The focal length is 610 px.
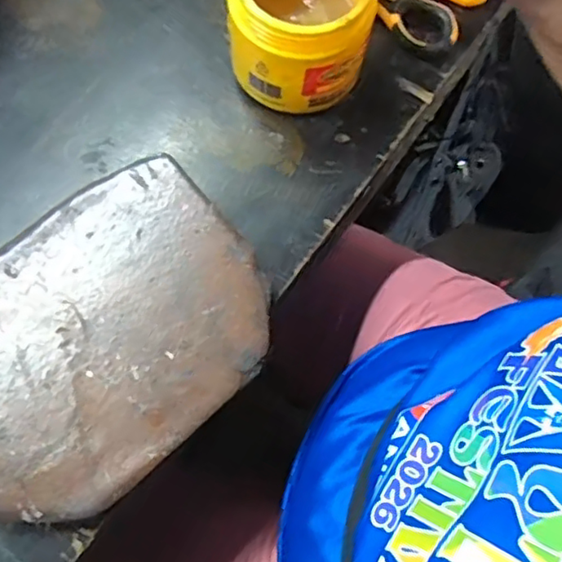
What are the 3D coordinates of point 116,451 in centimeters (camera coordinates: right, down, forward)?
(-9.9, 10.2, 35.5)

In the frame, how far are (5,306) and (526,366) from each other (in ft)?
1.000

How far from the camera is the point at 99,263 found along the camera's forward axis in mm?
395

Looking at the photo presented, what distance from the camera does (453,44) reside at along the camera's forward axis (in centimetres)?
47.3

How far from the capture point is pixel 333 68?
0.408m

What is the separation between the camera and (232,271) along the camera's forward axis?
0.395 meters

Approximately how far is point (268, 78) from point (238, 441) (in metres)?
0.323

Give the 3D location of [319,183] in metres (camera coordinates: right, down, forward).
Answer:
(0.027, -0.069, 0.442)

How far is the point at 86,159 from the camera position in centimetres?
44.1

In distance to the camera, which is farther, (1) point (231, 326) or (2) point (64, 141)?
(2) point (64, 141)

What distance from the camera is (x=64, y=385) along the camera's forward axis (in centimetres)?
36.7

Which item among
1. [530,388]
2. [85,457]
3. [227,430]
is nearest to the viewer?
[530,388]

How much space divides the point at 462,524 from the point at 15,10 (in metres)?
0.473

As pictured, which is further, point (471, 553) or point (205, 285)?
point (205, 285)

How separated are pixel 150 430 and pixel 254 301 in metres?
0.103

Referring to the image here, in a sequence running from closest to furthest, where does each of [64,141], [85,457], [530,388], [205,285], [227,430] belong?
1. [530,388]
2. [85,457]
3. [205,285]
4. [64,141]
5. [227,430]

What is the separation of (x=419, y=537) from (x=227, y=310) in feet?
0.608

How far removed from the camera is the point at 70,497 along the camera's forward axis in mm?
343

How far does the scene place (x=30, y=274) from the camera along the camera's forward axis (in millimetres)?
389

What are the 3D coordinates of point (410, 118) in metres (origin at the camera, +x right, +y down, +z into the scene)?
(0.096, -0.120, 0.465)

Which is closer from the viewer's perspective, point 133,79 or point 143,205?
point 143,205

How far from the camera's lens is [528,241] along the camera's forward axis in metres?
1.198

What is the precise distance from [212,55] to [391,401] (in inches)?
11.35
